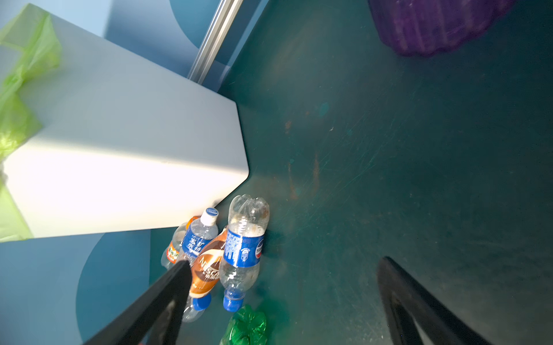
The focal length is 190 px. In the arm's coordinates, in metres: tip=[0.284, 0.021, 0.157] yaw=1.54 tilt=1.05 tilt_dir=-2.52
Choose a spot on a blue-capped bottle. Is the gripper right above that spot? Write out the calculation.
Blue-capped bottle: pixel (248, 211)
Going straight down, the gripper lands at: (383, 246)
Gap right in the picture ≈ -0.160 m
Gap up in the picture ≈ 0.037 m
Picture right, in the arm's axes = (cos(yaw), sin(yaw)) = (cos(1.54), sin(1.54)) = (0.031, 1.000)
Picture up, in the arm's axes = (-sin(yaw), cos(yaw)) = (-1.000, 0.031)
Move = gap right * picture right + gap up * picture up = -0.160 * (0.031, 1.000) + 0.037 * (-1.000, 0.031) = (-0.042, -0.159) m
New position = tip + move = (0.284, 0.021) + (-0.042, -0.159) = (0.242, -0.138) m
Distance to move = sqrt((-0.042)^2 + (-0.159)^2) = 0.164 m
Lined up (within 0.02 m)? 0.164 >= 0.02, so no
